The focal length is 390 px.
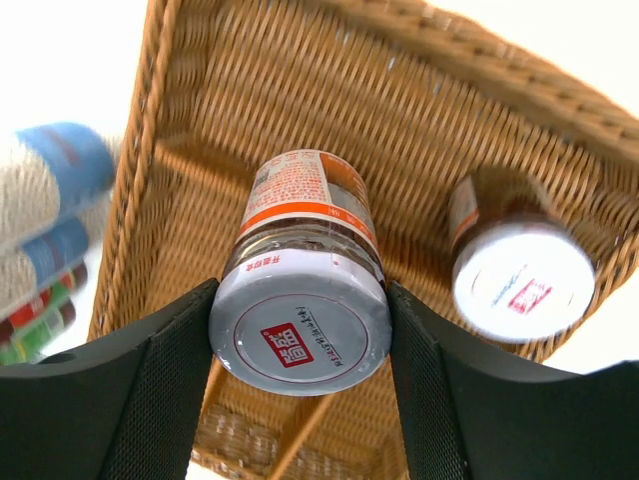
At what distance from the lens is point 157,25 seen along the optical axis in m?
0.195

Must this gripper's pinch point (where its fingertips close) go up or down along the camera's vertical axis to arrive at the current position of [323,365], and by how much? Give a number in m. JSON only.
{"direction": "down", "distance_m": 0.023}

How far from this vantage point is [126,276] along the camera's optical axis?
0.938 ft

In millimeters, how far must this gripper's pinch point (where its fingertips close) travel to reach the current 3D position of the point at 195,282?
211

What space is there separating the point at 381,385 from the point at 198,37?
12.03 inches

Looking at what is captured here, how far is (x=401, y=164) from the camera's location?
0.262m

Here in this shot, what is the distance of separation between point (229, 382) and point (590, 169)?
1.141 feet

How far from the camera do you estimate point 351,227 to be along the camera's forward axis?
0.138 m

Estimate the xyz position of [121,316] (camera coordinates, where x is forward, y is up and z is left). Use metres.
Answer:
(0.312, -0.057, 0.160)

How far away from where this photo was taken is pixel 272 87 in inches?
9.98

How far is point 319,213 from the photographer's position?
0.137m

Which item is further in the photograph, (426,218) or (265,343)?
(426,218)

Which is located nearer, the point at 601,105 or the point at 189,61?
the point at 601,105

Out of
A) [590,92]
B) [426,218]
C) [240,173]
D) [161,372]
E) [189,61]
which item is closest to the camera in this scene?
[161,372]

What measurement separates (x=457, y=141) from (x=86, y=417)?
9.62 inches

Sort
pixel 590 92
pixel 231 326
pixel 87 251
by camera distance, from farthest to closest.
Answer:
1. pixel 87 251
2. pixel 590 92
3. pixel 231 326

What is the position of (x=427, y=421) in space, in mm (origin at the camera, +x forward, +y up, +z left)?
(90, -40, -25)

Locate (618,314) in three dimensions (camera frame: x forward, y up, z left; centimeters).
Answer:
(29.5, -5.2, -22.8)

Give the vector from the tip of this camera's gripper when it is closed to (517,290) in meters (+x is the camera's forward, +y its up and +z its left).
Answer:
(0.034, -0.004, -0.100)

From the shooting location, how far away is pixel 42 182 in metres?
0.207

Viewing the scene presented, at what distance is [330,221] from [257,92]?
0.157 metres

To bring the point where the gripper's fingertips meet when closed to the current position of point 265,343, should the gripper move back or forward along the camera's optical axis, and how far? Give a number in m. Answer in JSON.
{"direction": "back", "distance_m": 0.024}

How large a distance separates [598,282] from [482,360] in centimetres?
19.4

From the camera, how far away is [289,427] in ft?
1.217

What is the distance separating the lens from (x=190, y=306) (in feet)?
0.382

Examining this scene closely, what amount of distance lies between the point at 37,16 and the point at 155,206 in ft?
0.481

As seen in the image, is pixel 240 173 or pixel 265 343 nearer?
pixel 265 343
